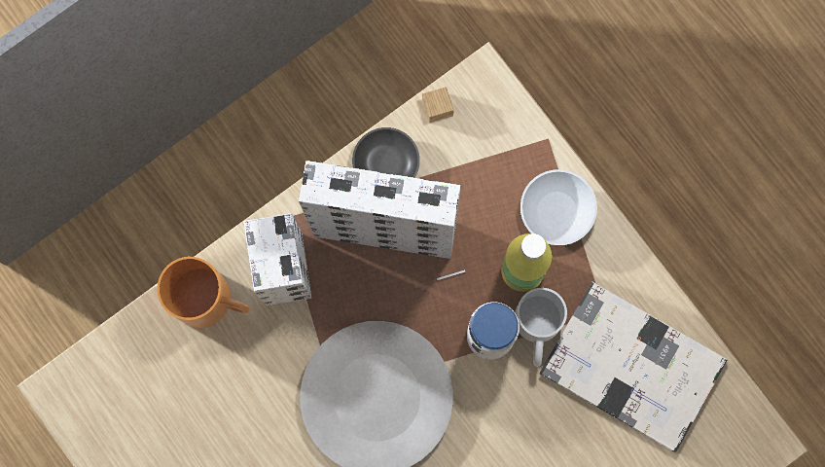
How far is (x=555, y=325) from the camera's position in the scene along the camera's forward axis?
2194 millimetres

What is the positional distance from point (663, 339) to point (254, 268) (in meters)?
0.575

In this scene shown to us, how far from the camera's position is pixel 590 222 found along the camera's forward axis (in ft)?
7.188

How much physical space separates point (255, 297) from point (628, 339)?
0.521 meters

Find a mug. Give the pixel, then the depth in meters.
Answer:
[196,293], 2.207 meters

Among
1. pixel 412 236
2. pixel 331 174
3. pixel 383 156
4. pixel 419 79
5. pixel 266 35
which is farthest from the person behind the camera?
pixel 419 79

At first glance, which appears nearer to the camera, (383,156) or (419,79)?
(383,156)

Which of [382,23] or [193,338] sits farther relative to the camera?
[382,23]

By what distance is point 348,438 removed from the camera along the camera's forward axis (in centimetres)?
216.9

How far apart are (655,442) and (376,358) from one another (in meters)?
0.401

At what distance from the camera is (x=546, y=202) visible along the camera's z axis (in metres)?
2.221

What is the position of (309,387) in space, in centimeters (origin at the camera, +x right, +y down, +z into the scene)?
(-14.1, 21.2, 217.3)

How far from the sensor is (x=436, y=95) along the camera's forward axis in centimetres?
221.5

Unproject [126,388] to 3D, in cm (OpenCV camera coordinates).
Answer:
(-39.5, 21.5, 219.1)

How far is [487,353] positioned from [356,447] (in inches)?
9.10

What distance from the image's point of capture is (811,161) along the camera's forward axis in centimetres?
294.2

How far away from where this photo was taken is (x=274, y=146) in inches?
116.39

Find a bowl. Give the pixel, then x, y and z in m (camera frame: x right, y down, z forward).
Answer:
[558, 206], at (0.205, -0.038, 2.220)

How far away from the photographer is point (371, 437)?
217.2 cm
